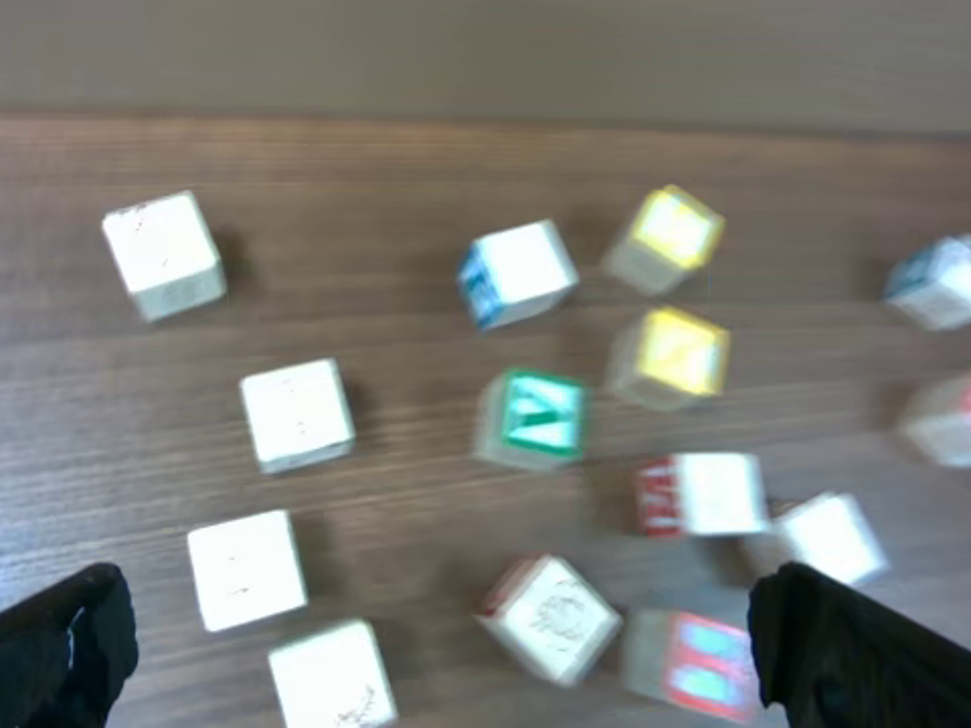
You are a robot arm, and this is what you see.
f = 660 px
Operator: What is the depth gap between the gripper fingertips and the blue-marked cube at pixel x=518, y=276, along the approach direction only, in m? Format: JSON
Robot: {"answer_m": 0.173}
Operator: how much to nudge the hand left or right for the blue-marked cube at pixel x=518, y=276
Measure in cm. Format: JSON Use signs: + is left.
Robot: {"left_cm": -2.5}
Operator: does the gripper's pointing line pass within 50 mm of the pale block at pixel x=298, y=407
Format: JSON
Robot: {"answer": false}
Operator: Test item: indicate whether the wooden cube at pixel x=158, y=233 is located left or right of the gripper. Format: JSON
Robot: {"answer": "left"}
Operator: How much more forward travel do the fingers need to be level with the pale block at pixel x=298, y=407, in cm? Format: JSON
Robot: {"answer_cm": 12.0}
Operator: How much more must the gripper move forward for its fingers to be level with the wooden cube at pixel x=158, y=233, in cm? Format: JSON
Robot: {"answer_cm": 15.3}
